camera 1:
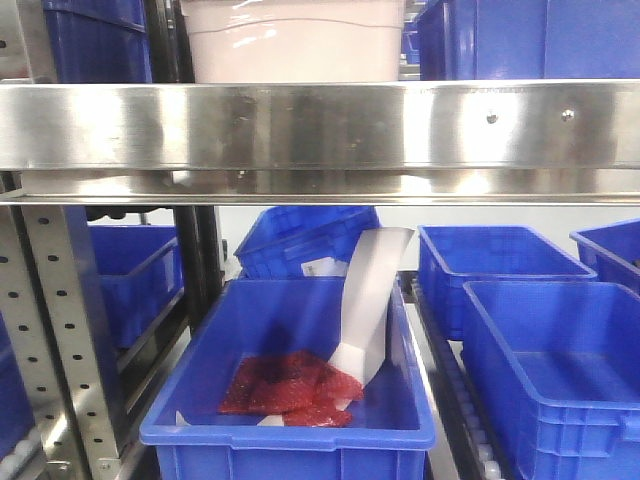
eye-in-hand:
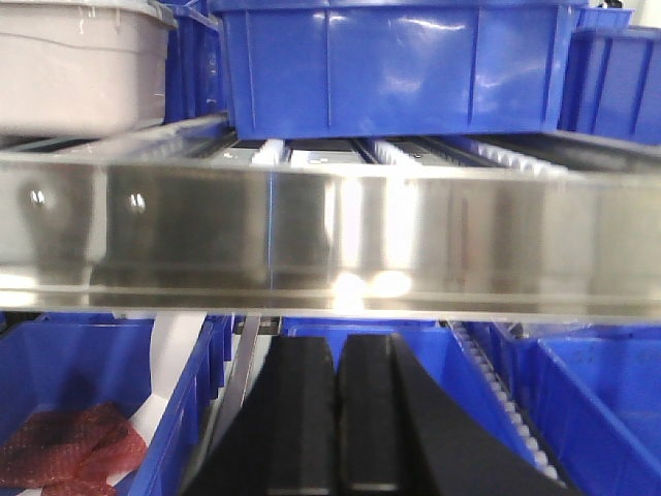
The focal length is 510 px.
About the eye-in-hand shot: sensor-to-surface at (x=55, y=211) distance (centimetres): 30.8
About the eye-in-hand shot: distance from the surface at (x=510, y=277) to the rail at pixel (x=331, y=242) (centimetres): 11.6
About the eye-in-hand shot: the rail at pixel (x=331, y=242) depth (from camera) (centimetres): 31.7
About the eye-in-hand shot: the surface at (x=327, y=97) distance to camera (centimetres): 66.3
